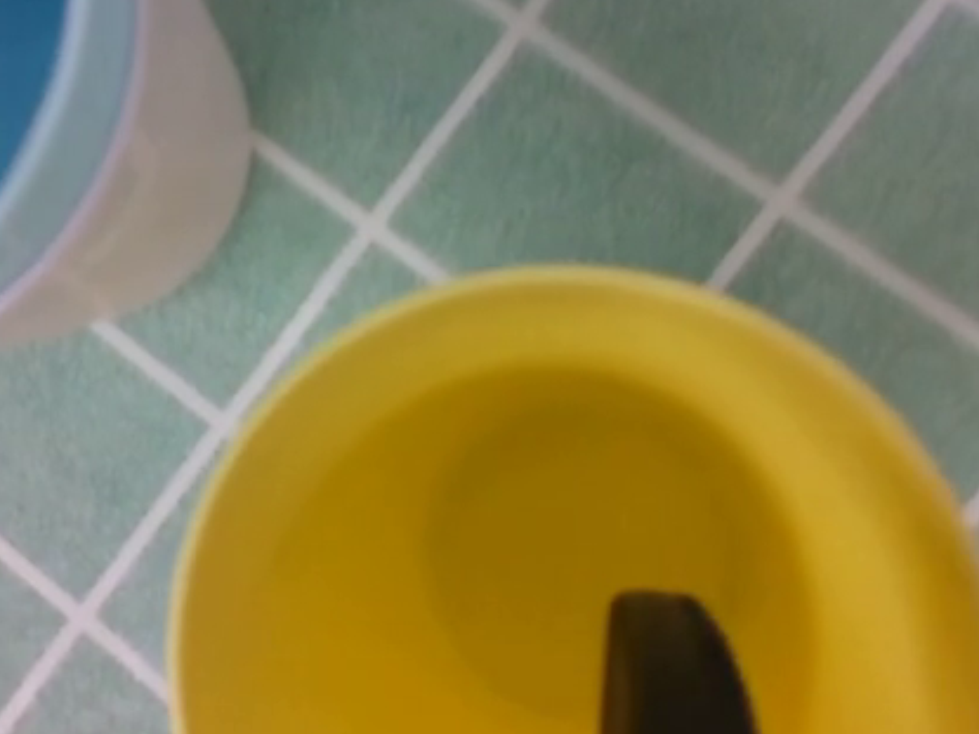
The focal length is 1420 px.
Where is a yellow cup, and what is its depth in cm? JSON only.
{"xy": [531, 444], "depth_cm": 22.0}
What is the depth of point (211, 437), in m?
0.23
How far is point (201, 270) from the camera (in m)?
0.24
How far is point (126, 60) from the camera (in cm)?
15.2
